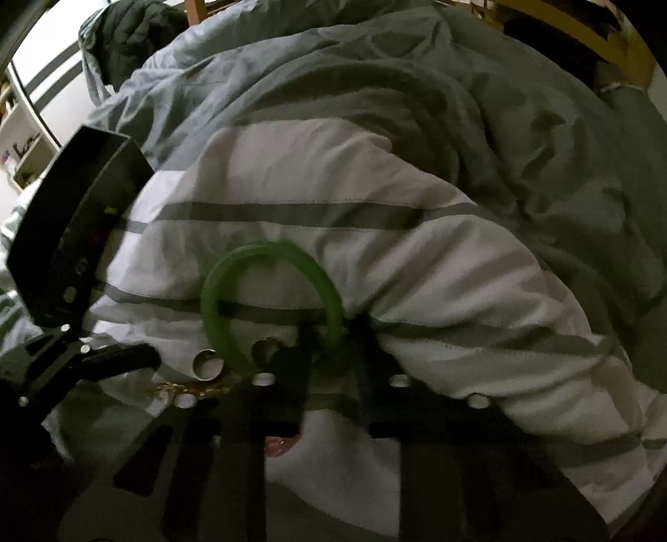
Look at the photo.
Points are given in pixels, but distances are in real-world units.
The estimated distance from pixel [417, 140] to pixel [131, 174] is 223mm.
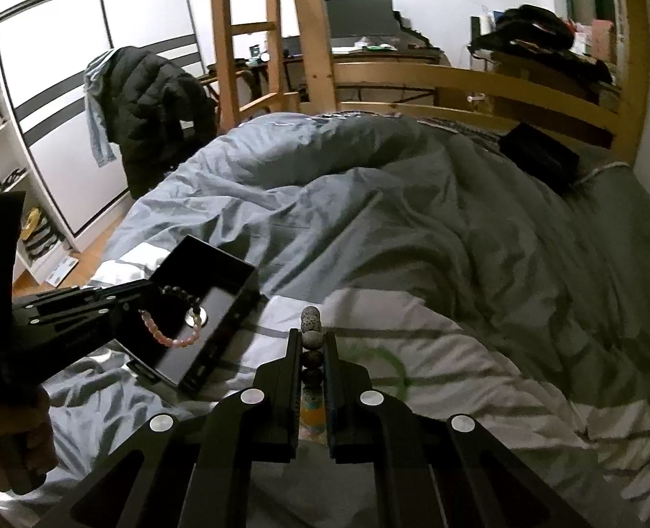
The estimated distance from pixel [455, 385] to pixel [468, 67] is 2052mm.
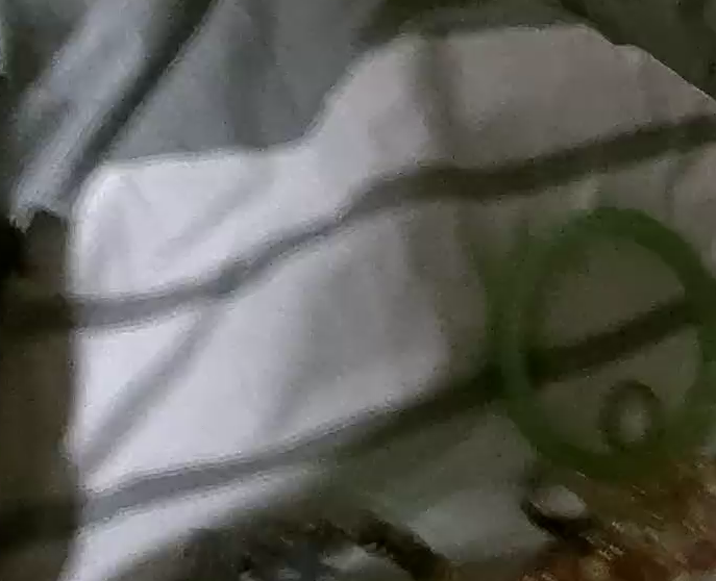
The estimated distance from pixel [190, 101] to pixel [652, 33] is 240mm.
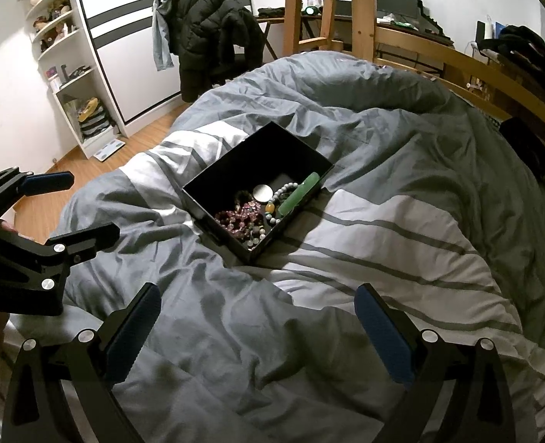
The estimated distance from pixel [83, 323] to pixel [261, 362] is 178mm.
